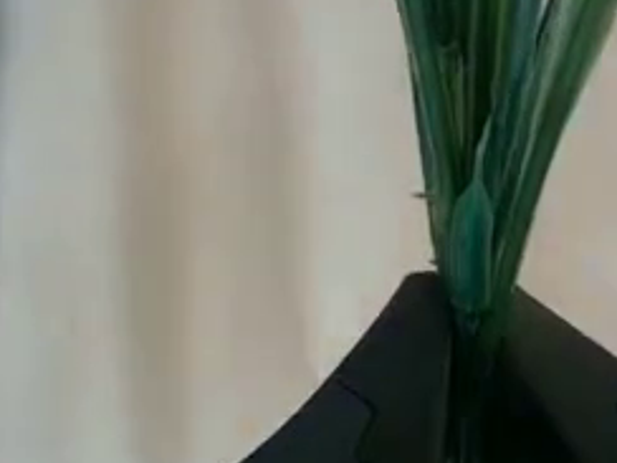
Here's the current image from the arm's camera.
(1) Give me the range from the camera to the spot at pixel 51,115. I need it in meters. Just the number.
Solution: 0.288
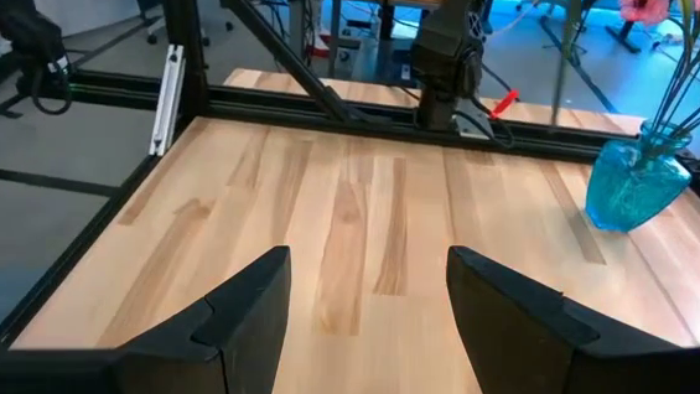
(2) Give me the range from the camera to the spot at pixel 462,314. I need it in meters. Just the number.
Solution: 0.097
